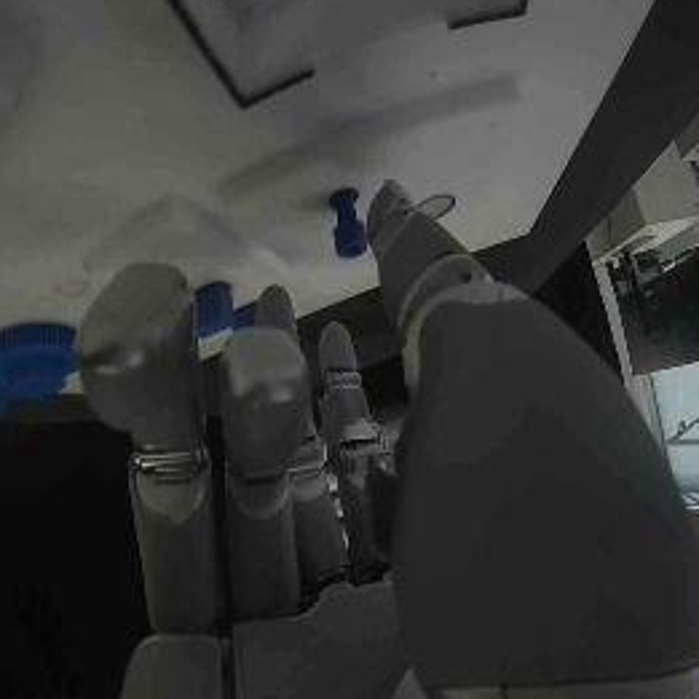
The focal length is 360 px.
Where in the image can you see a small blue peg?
(346, 215)

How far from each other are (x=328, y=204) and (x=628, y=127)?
167 mm

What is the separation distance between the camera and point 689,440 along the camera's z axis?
2.635m

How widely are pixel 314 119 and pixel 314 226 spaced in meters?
0.055

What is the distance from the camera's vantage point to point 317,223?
6.30 inches

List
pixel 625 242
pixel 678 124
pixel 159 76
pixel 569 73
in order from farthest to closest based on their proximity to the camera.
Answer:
pixel 625 242
pixel 678 124
pixel 569 73
pixel 159 76

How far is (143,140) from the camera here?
0.301 feet

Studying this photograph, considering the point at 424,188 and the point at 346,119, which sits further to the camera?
the point at 424,188

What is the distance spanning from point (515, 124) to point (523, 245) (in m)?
0.186

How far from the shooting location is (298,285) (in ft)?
0.720

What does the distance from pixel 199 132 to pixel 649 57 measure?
6.79 inches

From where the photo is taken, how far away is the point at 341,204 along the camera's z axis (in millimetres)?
139

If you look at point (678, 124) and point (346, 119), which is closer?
point (346, 119)

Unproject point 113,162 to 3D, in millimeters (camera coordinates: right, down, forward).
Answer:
(-72, -44, 93)

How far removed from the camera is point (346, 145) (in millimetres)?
116

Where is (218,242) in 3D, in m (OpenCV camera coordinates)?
(-0.057, -0.037, 0.150)

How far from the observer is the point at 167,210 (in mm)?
121

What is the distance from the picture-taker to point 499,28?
0.085 metres
